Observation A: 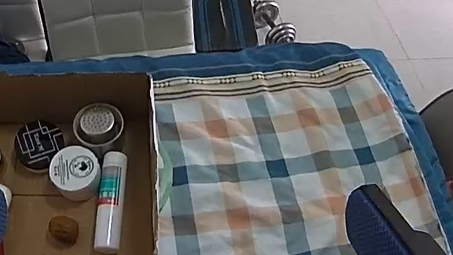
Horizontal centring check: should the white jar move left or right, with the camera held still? right
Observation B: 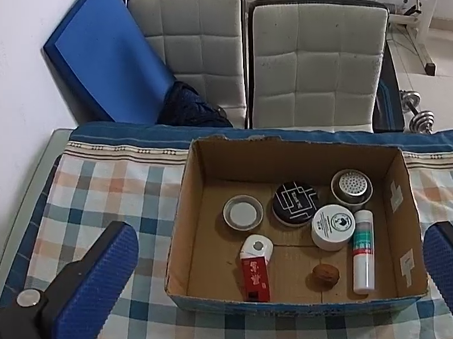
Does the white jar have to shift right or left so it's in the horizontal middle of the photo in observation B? left
